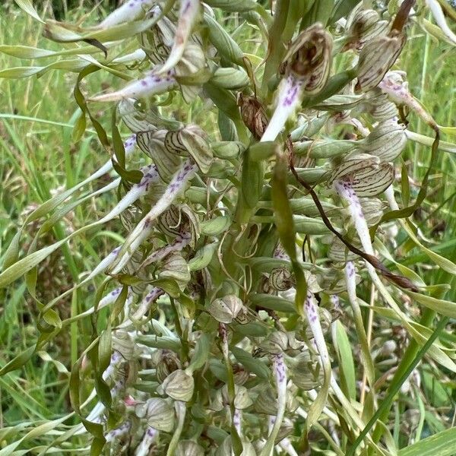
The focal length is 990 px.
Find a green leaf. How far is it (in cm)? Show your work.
Pixel: (346, 362)
Endpoints: (338, 320), (353, 400)
Size in pixels = sqrt((353 - 338)**2 + (400 - 320)**2) = 81 px
Real size ~ 1.9 cm
Depth = focal length * real size / size in pixels = 990 * 1.9 / 81 = 23.2 cm
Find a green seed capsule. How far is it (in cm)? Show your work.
Pixel: (324, 147)
Endpoints: (294, 149), (356, 147)
Size in pixels = sqrt((356 - 294)**2 + (149 - 147)**2) = 62 px
Real size ~ 1.1 cm
Depth = focal length * real size / size in pixels = 990 * 1.1 / 62 = 17.6 cm
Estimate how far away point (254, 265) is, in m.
0.19
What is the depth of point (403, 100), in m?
0.18
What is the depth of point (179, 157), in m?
0.18
